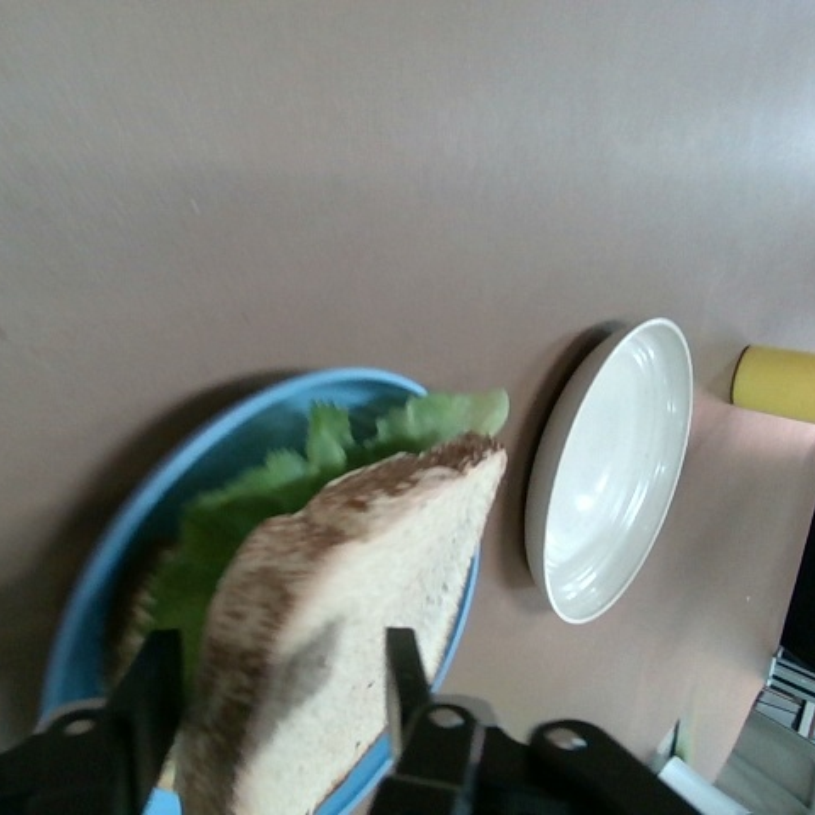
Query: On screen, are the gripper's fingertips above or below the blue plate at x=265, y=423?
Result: Below.
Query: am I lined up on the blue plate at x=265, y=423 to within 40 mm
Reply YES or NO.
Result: NO.
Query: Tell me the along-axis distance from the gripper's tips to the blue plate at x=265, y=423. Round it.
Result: Approximately 6 cm.
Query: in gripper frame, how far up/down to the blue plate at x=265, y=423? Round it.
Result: Up: 5 cm.
